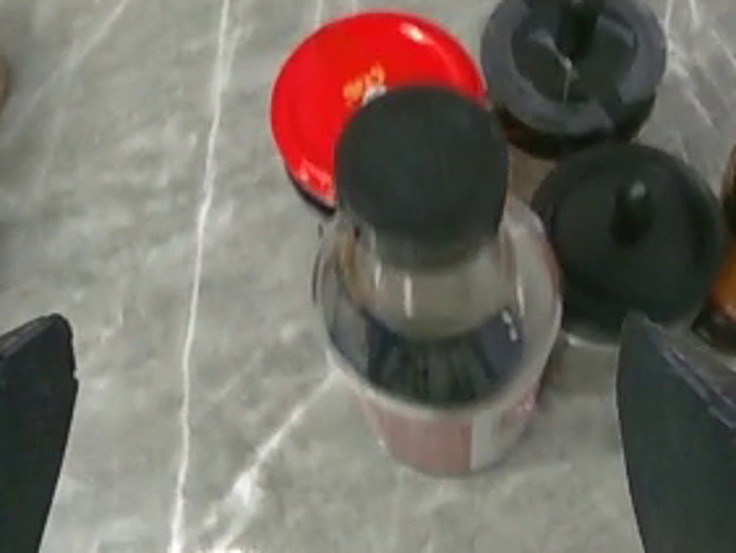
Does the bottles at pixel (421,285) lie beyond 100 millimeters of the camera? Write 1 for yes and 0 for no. 1
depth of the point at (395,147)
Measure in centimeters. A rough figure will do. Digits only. 18
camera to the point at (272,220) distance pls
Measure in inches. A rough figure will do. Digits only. 18
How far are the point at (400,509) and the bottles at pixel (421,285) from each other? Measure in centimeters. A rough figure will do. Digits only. 22
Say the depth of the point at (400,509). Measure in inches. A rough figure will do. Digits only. 16
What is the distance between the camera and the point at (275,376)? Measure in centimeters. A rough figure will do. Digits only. 43
